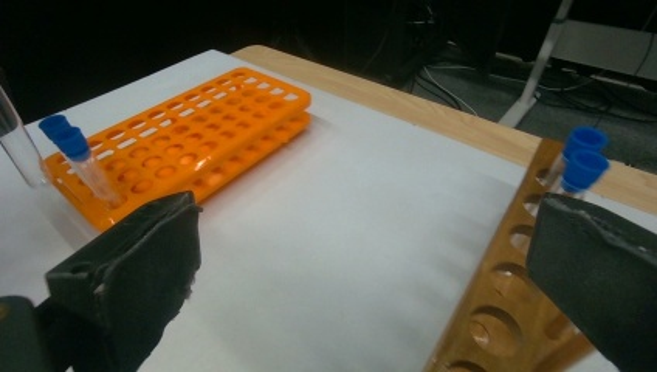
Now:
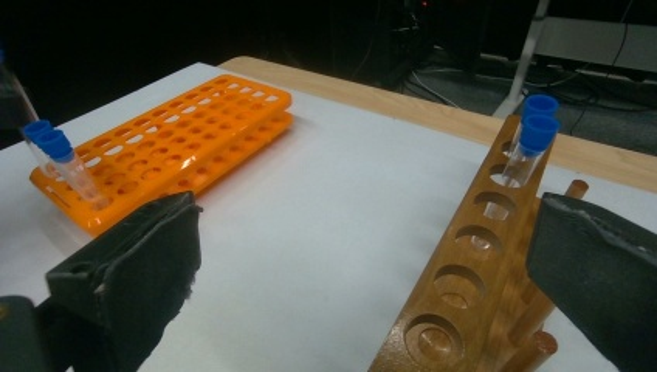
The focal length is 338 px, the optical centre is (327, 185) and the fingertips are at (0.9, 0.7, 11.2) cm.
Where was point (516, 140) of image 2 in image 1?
[558, 172]
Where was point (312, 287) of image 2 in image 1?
[328, 297]
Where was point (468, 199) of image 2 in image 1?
[503, 230]
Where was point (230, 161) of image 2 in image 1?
[245, 162]
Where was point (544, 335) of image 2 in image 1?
out of view
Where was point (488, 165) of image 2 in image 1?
[523, 193]
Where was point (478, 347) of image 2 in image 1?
out of view
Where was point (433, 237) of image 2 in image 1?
[452, 256]
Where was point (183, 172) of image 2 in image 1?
[199, 172]
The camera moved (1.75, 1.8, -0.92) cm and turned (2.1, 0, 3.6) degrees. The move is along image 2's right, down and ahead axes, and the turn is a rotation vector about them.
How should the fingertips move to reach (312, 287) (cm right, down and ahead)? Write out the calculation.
In image 1: (328, 297)
Lens distortion: small
With the camera's turn undone = (328, 297) rotated by (-2.1, 0, -3.6) degrees = (336, 311)
Disparity in x = 336 - 312 = 24 px
Pixels from centre = 336 - 327 = 9 px
Depth = (focal length × move right - pixels from centre × move ahead) / disparity = (338 × 1.75 - 9 × (-0.92)) / 24 = (591.5 - (-8.28)) / 24 = 599.78 / 24 = 25.0 cm
Right of the camera = (x - centre x) × depth / focal length = (312 - 327) × 25.0 / 338 = -1.1 cm
Down from the camera = (y - centre y) × depth / focal length = (287 - 185) × 25.0 / 338 = 7.5 cm
From the fingertips = (right, down, depth) - fingertips = (-1.1, 7.5, 25.0) - (0.9, 0.7, 11.2) = (-2.0, 6.8, 13.8) cm
If I closed now, would that point be between the fingertips? no
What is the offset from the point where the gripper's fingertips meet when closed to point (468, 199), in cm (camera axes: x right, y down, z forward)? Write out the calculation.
In image 1: (503, 230)
Lens distortion: small
With the camera's turn undone = (503, 230) rotated by (-2.1, 0, -3.6) degrees = (507, 231)
Disparity in x = 507 - 468 = 39 px
Pixels from centre = 507 - 327 = 180 px
Depth = (focal length × move right - pixels from centre × move ahead) / disparity = (338 × 1.75 - 180 × (-0.92)) / 39 = (591.5 - (-165.6)) / 39 = 757.1 / 39 = 19.4 cm
Right of the camera = (x - centre x) × depth / focal length = (468 - 327) × 19.4 / 338 = 8.1 cm
Down from the camera = (y - centre y) × depth / focal length = (199 - 185) × 19.4 / 338 = 0.8 cm
From the fingertips = (right, down, depth) - fingertips = (8.1, 0.8, 19.4) - (0.9, 0.7, 11.2) = (7.2, 0.1, 8.2) cm
If I closed now, would that point be between the fingertips? no
